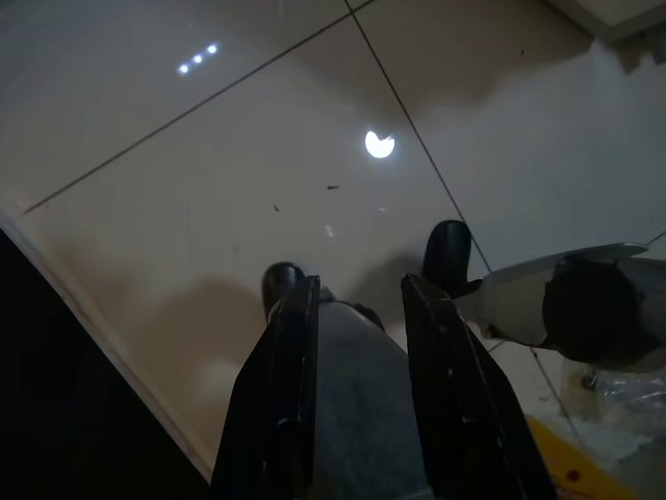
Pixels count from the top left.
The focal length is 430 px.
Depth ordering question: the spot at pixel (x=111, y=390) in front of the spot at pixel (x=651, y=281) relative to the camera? No
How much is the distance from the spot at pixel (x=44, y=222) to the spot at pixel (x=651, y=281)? 26.9 inches
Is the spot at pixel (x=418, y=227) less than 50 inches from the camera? Yes
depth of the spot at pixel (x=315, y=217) 24.9 inches
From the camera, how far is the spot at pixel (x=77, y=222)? 23.0 inches
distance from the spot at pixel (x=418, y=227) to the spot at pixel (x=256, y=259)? 10.0 inches
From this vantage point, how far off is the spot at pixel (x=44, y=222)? 22.7 inches
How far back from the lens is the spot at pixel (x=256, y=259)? 24.6 inches
